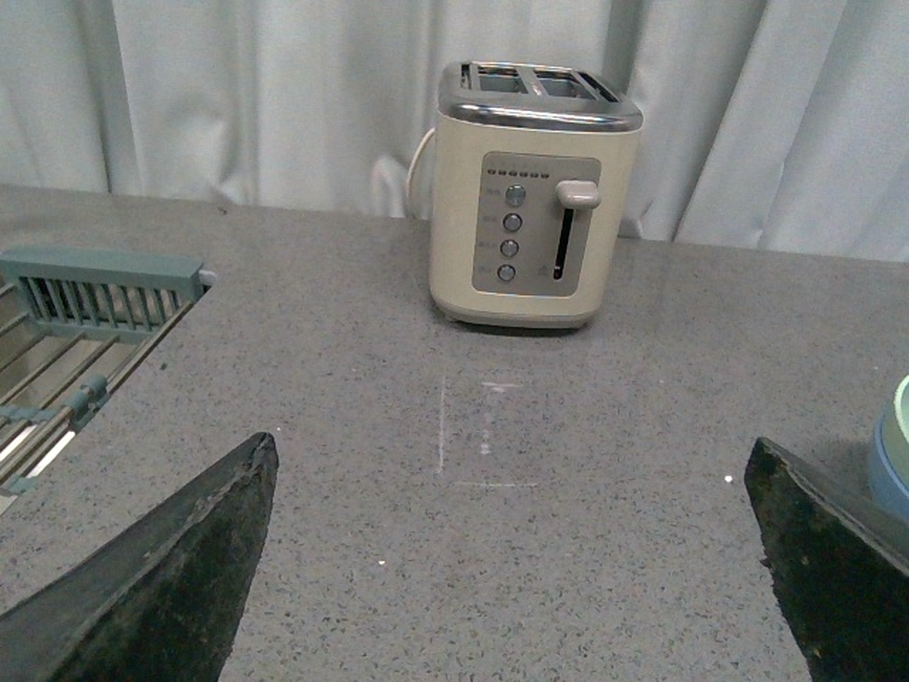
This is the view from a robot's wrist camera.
Judging by the image, how wide do you think the cream toaster is? A rough figure will do.
6 in
Depth of the dish rack from the viewer? A rough figure will do.
24 in
